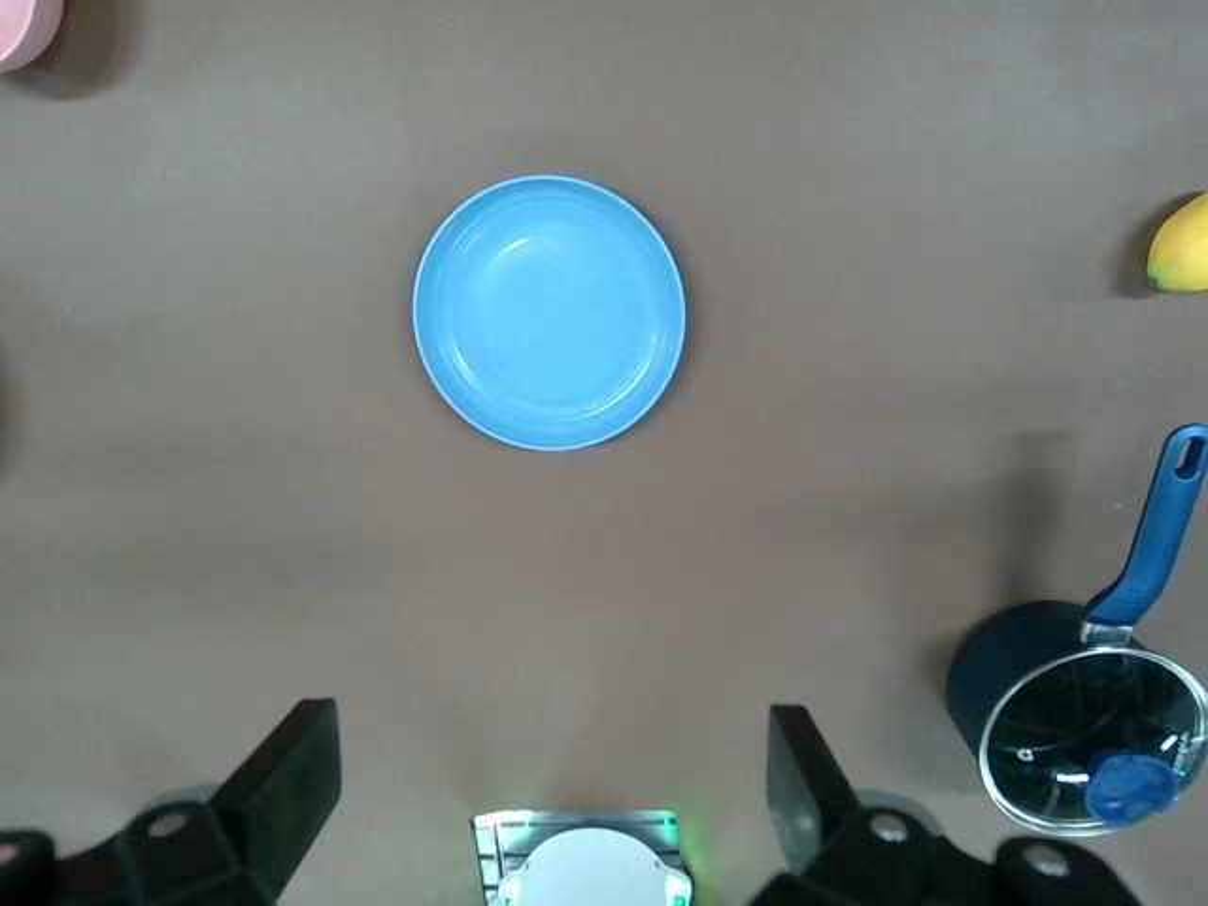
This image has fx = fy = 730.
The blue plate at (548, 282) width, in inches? 8in
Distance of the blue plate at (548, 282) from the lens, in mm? 539mm
